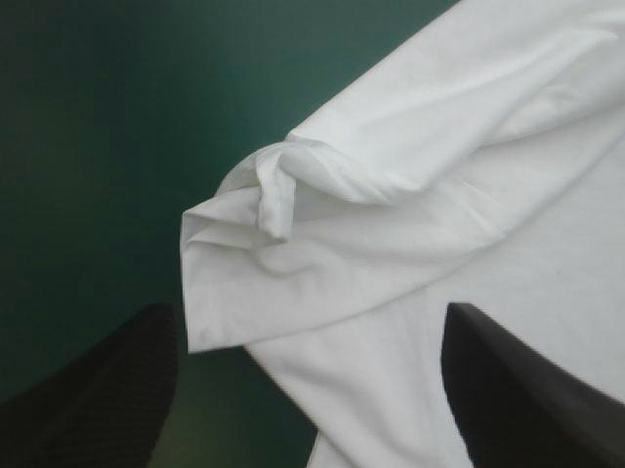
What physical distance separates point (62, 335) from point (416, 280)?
224 millimetres

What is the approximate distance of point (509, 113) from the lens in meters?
0.298

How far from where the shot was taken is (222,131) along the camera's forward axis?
12.25 inches

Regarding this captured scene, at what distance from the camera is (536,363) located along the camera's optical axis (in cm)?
8.8

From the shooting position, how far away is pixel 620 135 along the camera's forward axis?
29.2 centimetres

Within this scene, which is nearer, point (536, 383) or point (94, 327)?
point (536, 383)

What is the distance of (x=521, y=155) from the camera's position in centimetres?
29.5

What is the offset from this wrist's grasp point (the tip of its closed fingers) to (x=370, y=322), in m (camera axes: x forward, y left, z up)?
(0.172, -0.036, -0.036)

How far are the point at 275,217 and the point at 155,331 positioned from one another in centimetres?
18.5

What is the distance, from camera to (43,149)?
0.319 metres

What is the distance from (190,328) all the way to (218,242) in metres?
0.056

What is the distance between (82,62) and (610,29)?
13.17 inches

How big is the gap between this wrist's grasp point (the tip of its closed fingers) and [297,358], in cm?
18.2

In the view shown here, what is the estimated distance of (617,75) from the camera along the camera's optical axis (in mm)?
295

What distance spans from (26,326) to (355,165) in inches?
9.10

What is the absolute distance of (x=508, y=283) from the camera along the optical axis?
0.943 ft

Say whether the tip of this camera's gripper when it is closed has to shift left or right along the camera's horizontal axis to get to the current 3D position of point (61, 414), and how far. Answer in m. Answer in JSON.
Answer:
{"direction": "left", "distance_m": 0.038}

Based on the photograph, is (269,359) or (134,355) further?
(269,359)

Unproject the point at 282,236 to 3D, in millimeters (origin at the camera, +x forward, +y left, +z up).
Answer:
(290, 16, -16)

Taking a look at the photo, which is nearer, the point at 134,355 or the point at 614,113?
the point at 134,355

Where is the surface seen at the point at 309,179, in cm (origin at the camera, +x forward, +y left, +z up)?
(29.5, 0.0, 1.9)

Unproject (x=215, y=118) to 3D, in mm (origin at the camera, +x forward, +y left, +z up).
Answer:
(312, 60, 59)

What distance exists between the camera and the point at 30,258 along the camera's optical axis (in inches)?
12.32

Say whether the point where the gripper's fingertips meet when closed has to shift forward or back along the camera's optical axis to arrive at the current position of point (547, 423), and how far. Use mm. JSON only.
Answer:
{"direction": "back", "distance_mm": 47}

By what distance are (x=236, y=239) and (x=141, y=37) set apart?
14.9 cm
